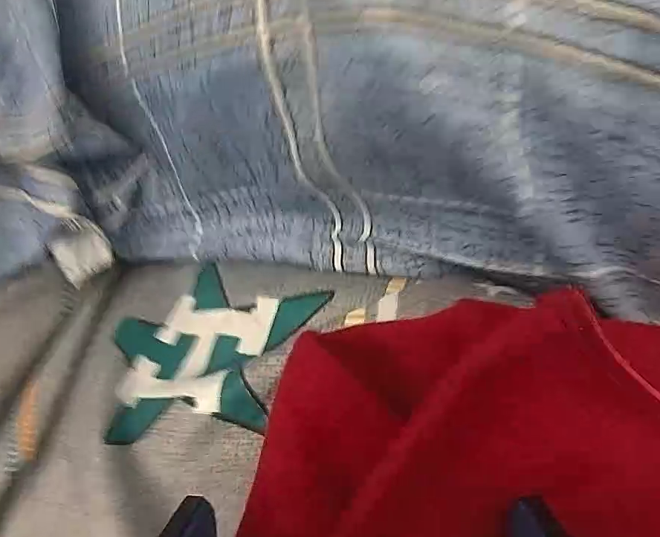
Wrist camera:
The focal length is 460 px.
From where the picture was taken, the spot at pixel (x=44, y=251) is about 19.7 centimetres away.
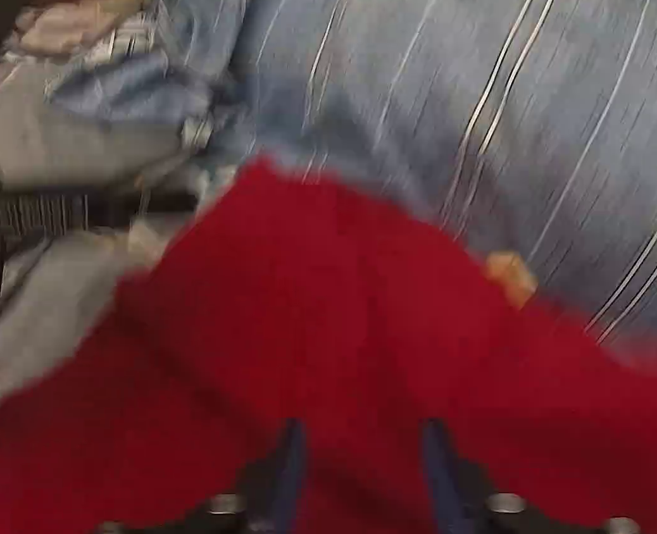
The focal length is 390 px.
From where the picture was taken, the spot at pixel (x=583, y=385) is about 19.8 centimetres away.
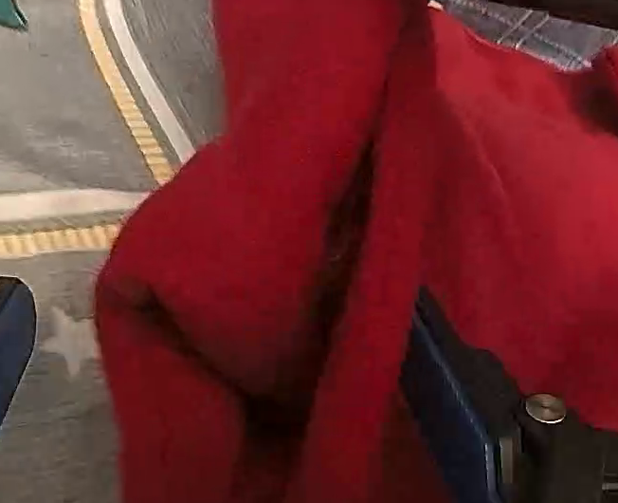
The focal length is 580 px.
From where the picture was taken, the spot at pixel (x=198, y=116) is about 18.7 centimetres away.
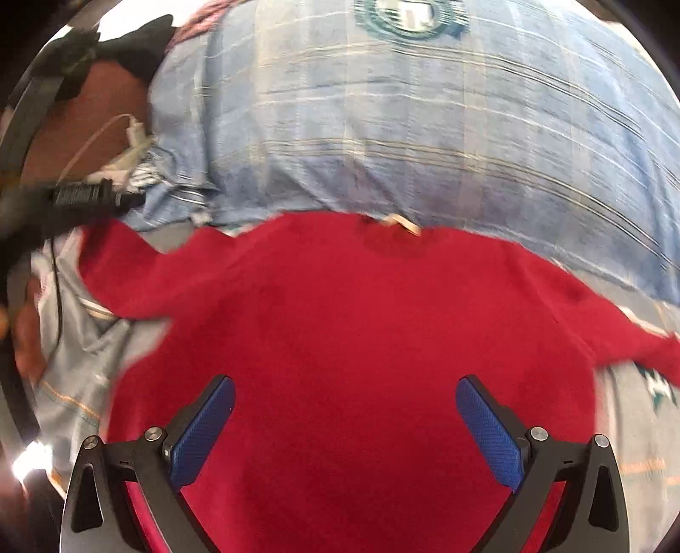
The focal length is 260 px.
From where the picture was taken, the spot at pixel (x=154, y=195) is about 32.6 centimetres away.
